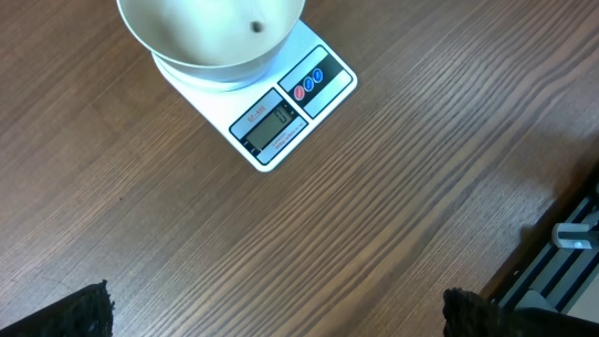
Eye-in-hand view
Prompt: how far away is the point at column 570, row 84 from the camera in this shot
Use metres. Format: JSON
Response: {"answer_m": 0.442}

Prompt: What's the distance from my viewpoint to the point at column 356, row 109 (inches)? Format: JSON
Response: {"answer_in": 16.2}

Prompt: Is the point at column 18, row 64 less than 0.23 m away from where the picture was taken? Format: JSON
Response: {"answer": false}

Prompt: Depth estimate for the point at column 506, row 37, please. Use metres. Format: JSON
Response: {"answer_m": 0.447}

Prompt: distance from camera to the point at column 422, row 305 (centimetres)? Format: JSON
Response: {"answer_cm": 37.6}

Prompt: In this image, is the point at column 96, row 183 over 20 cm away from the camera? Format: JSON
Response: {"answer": true}

